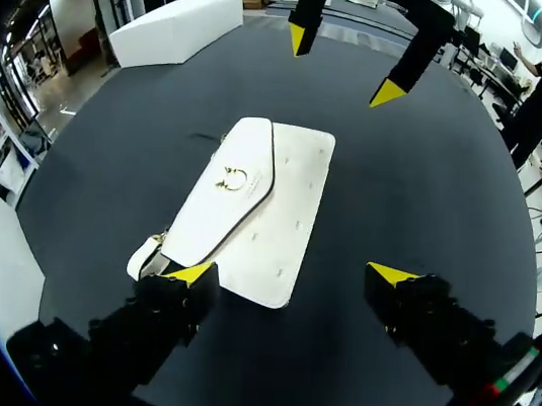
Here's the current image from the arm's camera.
From this vantage point, how far off is pixel <383, 109> in centimetres? Roughly is fine. Use a full sentence.
Answer: The camera sees pixel <383, 109> at a depth of 36 cm.
From this vantage point, how far off is pixel <129, 132> in centimetres? Roughly is fine. Use a full sentence.
Answer: The camera sees pixel <129, 132> at a depth of 34 cm.
From this vantage point, how far off is pixel <188, 87> in centimetres? Roughly is fine. Use a full sentence.
Answer: The camera sees pixel <188, 87> at a depth of 40 cm.
